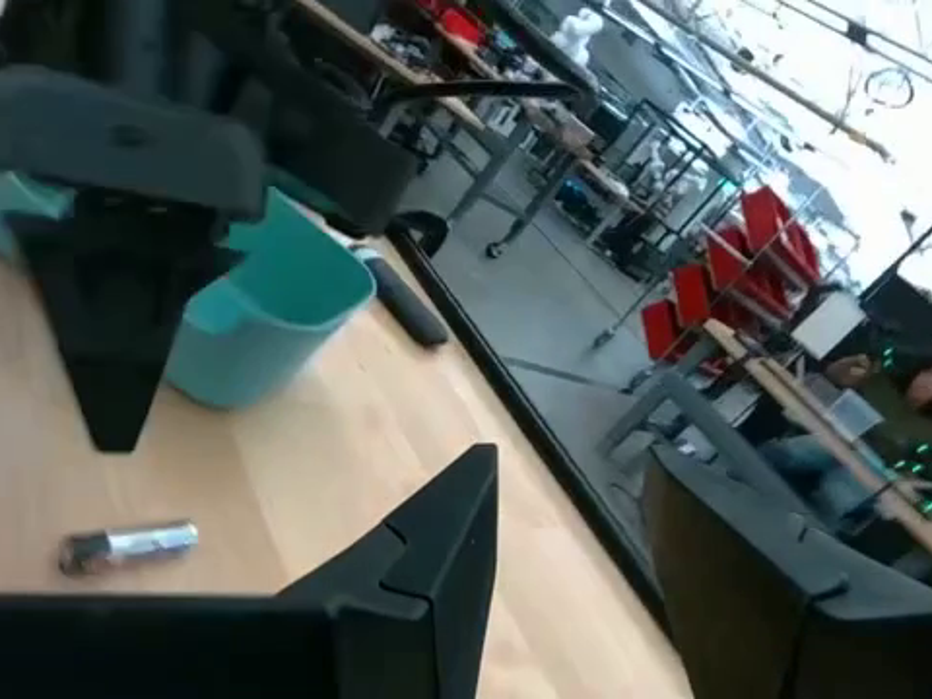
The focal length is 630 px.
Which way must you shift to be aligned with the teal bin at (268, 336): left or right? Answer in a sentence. In this image, the teal bin at (268, 336) sits on the gripper's left.
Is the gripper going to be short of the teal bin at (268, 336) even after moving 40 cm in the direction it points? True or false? False.
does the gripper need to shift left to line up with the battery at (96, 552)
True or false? True.
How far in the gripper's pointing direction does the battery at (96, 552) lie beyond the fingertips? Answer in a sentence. Only counting the approach direction, the battery at (96, 552) is forward of the fingertip plane by 10.6 cm.
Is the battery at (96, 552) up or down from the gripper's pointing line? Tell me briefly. It's down in the gripper's frame.
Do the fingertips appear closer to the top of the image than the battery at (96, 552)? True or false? True.
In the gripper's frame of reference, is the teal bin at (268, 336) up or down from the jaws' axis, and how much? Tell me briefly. It's 5.1 cm down in the gripper's frame.
